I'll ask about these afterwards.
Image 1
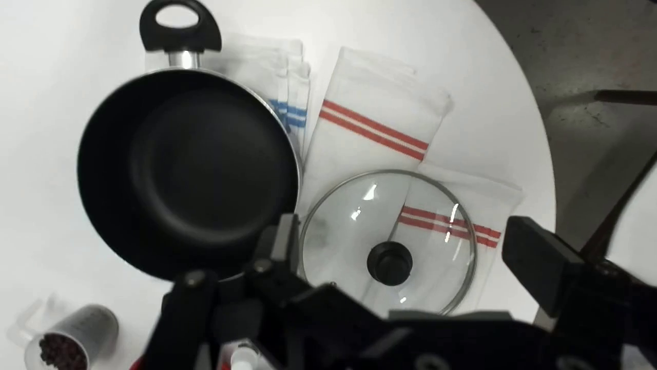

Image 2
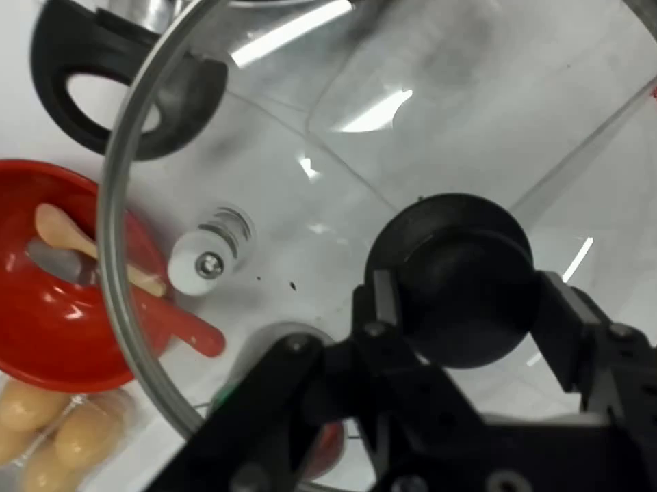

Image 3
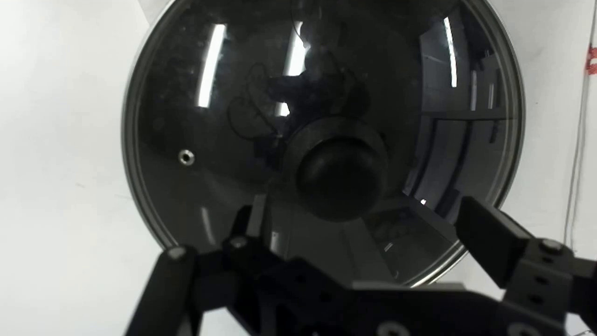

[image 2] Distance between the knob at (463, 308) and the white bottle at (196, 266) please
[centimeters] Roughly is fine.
Looks like 20 cm.
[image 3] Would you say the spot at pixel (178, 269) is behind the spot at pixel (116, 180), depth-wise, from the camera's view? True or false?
false
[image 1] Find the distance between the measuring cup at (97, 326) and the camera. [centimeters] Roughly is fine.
Depth: 52 cm.
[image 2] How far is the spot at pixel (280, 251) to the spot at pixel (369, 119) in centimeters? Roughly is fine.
11 cm or so.
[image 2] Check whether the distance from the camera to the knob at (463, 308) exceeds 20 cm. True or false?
false
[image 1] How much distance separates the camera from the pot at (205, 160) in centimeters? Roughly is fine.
The pot at (205, 160) sits about 50 cm away.
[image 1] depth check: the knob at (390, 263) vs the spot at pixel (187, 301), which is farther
the knob at (390, 263)
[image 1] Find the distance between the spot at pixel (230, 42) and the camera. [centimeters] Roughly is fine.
Close to 49 cm.
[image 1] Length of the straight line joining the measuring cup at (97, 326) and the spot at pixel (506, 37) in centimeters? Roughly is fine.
~131 cm
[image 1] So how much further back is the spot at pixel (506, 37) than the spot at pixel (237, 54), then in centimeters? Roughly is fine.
72 cm.
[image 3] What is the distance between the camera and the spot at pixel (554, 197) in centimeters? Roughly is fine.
Estimated at 36 cm.
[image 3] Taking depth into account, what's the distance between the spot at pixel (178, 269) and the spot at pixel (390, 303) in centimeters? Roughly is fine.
Straight line: 6 cm.
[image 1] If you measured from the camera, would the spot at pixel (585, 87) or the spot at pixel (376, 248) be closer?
The spot at pixel (376, 248).
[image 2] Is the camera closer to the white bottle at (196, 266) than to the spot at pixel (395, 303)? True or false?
false
